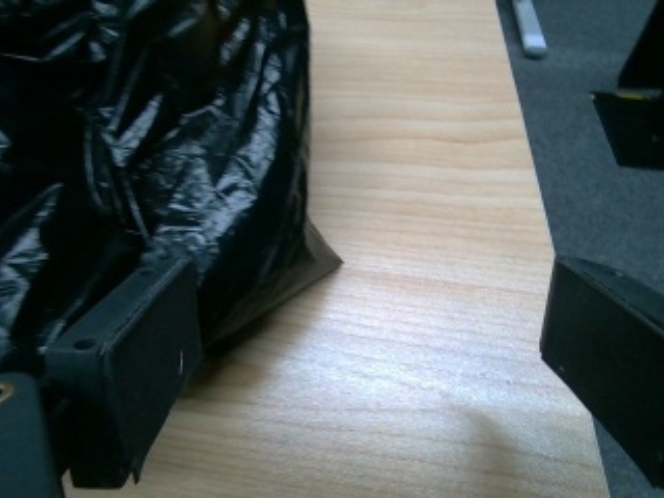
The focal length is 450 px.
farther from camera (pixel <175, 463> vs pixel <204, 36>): Pixel <204, 36>
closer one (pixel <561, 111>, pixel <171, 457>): Pixel <171, 457>
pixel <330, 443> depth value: 4 in
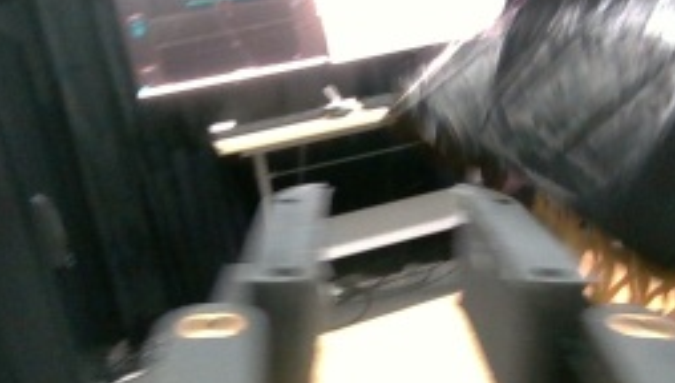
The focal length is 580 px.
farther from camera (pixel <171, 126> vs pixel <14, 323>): Pixel <171, 126>
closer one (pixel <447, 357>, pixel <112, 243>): Pixel <447, 357>
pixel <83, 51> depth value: 74 in
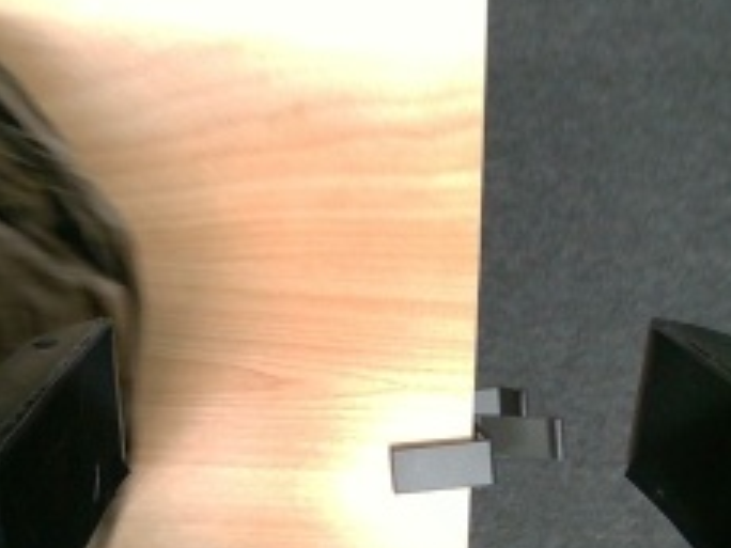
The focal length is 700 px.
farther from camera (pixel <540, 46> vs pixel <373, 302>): Pixel <540, 46>
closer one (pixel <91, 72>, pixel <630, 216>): Pixel <91, 72>
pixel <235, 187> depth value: 12 in
